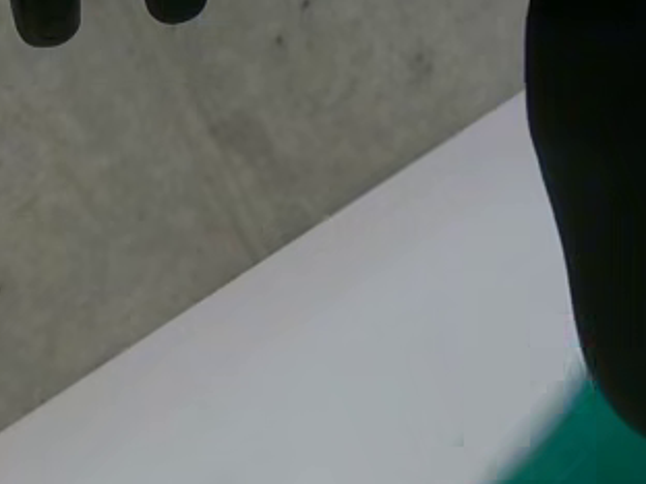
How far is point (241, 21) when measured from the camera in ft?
2.262

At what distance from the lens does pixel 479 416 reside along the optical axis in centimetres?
34.6

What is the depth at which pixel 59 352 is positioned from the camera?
0.643 m

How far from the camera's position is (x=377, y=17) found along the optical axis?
74.5 centimetres

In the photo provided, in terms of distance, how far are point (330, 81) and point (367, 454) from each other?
1.436 ft

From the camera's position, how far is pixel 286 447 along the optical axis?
1.299 ft

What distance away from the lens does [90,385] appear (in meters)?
0.628

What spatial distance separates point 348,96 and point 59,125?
0.836 ft

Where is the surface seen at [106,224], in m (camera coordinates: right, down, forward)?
(-0.177, -0.015, 0.652)

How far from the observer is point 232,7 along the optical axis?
2.249ft

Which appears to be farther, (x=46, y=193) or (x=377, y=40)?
(x=377, y=40)

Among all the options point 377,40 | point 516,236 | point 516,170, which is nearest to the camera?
point 516,236

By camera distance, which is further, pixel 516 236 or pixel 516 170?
pixel 516 170

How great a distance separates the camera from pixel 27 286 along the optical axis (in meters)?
0.628

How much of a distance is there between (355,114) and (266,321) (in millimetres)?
252

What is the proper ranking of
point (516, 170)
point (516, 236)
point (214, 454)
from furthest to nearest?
point (516, 170), point (516, 236), point (214, 454)

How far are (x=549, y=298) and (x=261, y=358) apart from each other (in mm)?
183

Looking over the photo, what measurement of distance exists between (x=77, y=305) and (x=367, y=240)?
0.239m

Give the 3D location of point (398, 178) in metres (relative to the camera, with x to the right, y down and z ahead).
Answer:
(0.064, -0.054, 0.742)

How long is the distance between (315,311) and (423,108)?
29.8cm

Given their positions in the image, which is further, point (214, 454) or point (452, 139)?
point (452, 139)

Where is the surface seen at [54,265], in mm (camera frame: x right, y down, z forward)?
(-216, 19, 636)

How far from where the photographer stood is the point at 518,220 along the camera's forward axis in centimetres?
52.0
